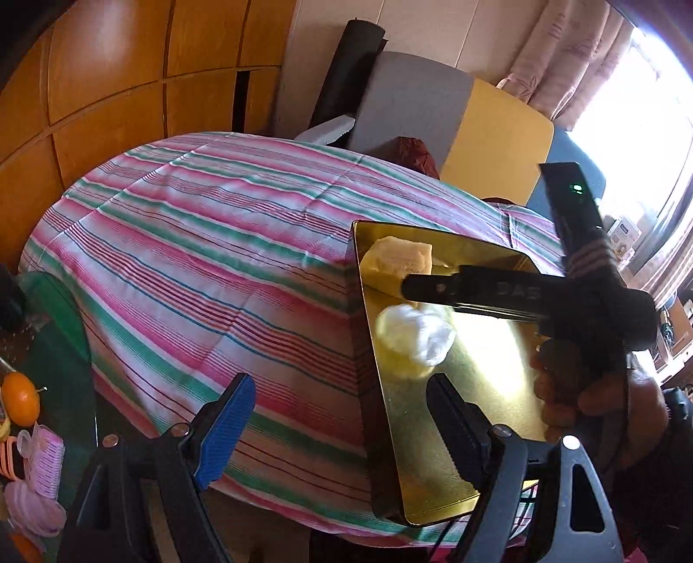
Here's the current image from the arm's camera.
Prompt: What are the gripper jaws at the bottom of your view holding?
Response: Nothing, they're empty

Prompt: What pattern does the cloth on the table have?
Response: Multicoloured stripes

Prompt: Depth comparison between the shiny gold tray @ (490, 403) and the grey chair @ (412, 100): which is farther?
Response: Farther: the grey chair

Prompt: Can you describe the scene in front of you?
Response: A table with a patterned cloth stands in a room with wood panelling and a bright window. On it is a shiny gold tray holding a pale yellowish block and a crumpled whitish item. A person's hand on the right holds a black device over the tray, and a grey and yellow seat back is behind the table.

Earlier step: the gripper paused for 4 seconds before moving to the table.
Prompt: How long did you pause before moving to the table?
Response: 4 seconds

